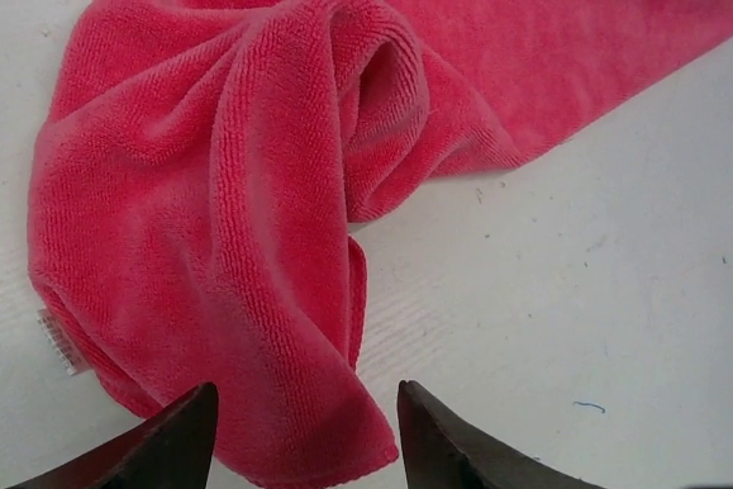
**Using the small white tag as the anchor, say whether the pink towel @ (219, 133) is right or left of it in the image.**
Right.

**To reach the pink towel @ (219, 133), which vertical direction in the picture must the small white tag travel?**
Up.

